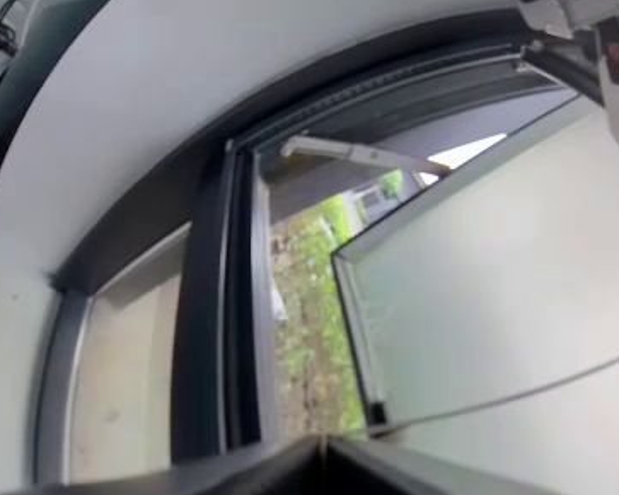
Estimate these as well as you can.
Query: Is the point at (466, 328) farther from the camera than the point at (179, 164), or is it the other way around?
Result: The point at (179, 164) is further away.
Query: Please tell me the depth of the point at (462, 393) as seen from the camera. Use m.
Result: The point at (462, 393) sits about 0.313 metres away.
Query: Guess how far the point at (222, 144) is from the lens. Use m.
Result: Approximately 0.410 metres.
